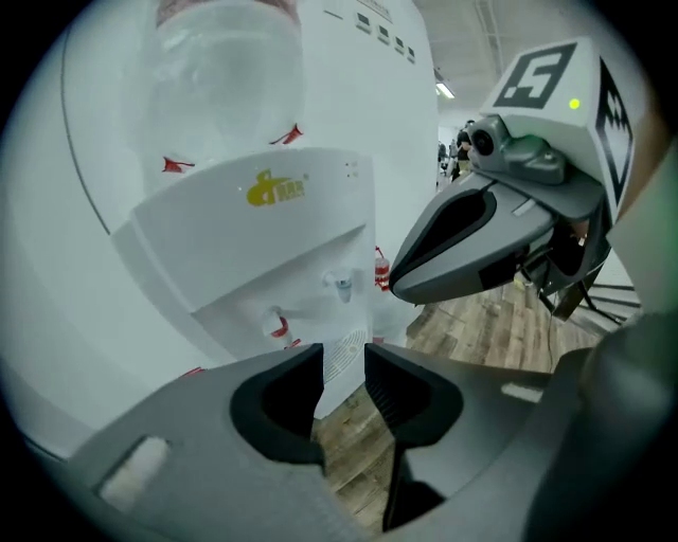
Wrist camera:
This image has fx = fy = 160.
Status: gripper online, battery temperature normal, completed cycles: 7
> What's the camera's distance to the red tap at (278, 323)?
17 centimetres.
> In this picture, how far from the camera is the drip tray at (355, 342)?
38 centimetres.
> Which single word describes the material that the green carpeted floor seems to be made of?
Wood-look
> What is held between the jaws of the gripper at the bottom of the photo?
Nothing
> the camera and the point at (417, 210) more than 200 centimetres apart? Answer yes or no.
No.
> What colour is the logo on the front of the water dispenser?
Yellow
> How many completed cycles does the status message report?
7 cycles
